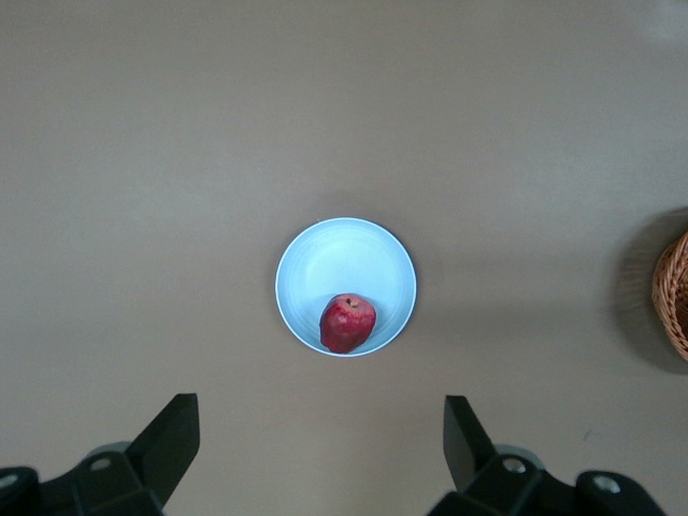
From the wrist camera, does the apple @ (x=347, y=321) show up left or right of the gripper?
right

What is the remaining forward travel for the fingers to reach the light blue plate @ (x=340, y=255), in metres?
0.445 m

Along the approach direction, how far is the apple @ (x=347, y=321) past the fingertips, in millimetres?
391 mm

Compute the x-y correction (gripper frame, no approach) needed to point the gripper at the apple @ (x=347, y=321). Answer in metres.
right 0.010 m; down 0.052 m

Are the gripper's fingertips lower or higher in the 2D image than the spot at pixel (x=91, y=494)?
higher

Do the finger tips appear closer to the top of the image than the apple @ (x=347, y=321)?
no

